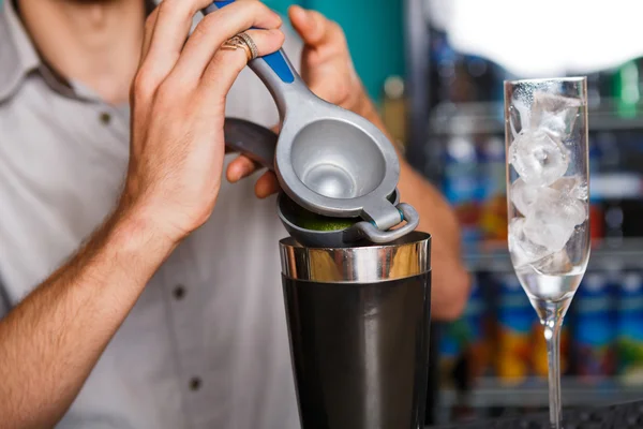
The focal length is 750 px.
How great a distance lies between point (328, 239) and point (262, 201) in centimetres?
82

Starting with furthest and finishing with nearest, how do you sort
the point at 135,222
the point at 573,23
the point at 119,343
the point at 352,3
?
the point at 352,3 > the point at 573,23 > the point at 119,343 > the point at 135,222

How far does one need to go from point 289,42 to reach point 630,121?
1575 mm

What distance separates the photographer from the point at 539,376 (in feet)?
8.80

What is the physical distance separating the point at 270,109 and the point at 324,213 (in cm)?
89

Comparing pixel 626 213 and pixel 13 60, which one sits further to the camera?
pixel 626 213

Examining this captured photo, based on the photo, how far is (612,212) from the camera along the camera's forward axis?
2.72 meters

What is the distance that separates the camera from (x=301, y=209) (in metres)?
0.70

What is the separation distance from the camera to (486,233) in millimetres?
2705

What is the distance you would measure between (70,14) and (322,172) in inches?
33.6

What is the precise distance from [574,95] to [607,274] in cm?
216

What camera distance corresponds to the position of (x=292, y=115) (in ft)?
2.32

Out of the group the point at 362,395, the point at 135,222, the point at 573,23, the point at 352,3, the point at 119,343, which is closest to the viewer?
the point at 362,395

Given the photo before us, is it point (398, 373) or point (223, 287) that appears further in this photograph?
point (223, 287)

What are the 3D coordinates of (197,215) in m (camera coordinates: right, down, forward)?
(-0.14, 0.00, 0.84)

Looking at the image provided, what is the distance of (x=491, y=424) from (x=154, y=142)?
0.47 m

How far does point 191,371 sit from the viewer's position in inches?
52.9

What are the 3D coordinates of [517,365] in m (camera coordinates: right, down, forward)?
(0.71, 0.54, 2.72)

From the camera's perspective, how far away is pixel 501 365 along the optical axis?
273 cm

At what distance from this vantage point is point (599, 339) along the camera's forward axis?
2.71 metres

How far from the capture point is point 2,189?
1.30 m

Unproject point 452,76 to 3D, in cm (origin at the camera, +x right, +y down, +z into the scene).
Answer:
(47, -49, 270)

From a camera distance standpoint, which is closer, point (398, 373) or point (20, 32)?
point (398, 373)
